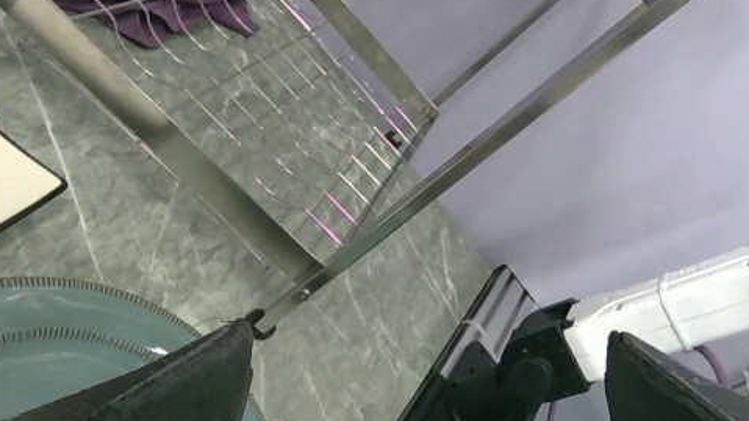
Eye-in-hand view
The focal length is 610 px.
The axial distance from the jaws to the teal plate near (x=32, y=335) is 8.4 cm.
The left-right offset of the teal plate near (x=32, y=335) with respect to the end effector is 20.7 cm left.
